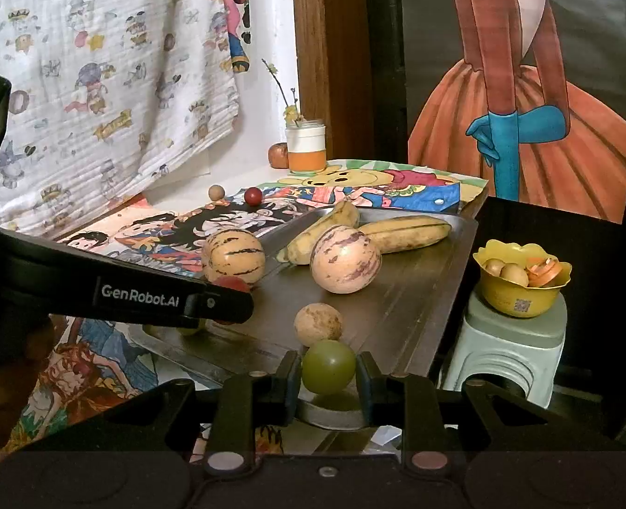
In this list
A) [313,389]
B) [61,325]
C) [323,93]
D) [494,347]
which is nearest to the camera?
[313,389]

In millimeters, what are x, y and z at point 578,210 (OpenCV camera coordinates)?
(636, -118, 658)

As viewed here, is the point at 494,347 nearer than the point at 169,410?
No

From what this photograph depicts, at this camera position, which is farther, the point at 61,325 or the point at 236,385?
the point at 61,325

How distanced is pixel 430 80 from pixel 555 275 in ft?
1.782

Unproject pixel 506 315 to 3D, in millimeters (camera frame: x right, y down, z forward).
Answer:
(389, 119, 620)

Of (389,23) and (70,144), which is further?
(389,23)

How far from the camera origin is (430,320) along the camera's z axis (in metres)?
0.197

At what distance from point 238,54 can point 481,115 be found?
0.571m

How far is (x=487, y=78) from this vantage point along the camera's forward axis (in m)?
0.674

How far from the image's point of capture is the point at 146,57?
0.460m

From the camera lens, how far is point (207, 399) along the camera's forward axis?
85 millimetres

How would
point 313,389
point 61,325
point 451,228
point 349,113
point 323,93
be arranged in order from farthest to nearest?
point 349,113
point 323,93
point 451,228
point 61,325
point 313,389

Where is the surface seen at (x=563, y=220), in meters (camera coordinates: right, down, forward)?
(0.607, -0.095, 0.689)

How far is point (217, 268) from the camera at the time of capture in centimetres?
25.2

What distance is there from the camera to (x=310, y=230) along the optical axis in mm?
311

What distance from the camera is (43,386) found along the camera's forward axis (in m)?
0.172

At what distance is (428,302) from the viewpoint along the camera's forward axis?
0.231 metres

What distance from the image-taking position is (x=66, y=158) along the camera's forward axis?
405mm

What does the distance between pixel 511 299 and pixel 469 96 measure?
48.8cm

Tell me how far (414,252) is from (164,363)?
22.6cm

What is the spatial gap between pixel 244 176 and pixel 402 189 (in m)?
0.395

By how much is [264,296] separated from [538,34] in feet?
2.685
